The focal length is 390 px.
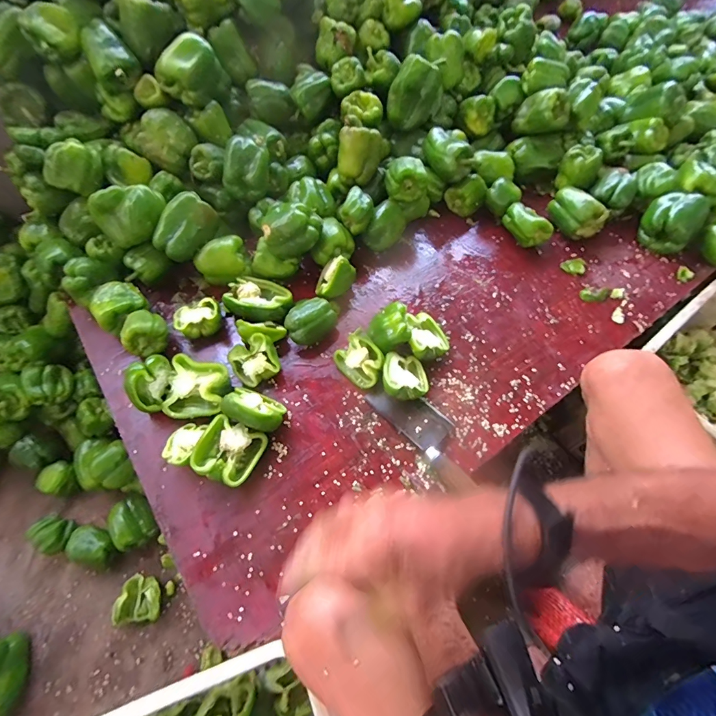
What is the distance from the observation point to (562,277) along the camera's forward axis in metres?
0.75

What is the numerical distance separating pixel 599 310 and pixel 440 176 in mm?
404

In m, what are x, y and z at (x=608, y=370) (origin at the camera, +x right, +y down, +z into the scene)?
(0.326, 0.016, 0.503)

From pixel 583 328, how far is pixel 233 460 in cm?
62.6

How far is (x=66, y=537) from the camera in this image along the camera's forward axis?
2.610 ft

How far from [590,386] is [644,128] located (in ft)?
2.15

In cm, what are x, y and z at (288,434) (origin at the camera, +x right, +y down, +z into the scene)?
(-10.3, 11.5, 57.7)

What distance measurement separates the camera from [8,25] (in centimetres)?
64.5

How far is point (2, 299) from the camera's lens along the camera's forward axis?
0.87 metres

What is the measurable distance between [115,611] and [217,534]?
1.346ft

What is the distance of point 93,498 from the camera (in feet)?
2.86

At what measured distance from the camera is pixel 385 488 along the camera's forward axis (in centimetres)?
53.6

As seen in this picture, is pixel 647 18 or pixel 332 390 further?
pixel 647 18

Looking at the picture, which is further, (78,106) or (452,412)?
(78,106)

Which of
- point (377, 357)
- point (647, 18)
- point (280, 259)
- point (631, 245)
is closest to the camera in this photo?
point (377, 357)

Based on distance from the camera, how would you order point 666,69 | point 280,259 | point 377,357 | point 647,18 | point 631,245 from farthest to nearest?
point 647,18 → point 666,69 → point 631,245 → point 280,259 → point 377,357

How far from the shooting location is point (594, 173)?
78.4 cm

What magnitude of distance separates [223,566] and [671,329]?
82.1 cm

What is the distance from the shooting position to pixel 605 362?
510 millimetres

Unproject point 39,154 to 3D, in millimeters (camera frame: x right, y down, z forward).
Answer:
(-550, -352, 668)

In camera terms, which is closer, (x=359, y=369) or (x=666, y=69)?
(x=359, y=369)

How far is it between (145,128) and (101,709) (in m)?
1.07

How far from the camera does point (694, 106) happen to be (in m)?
0.86
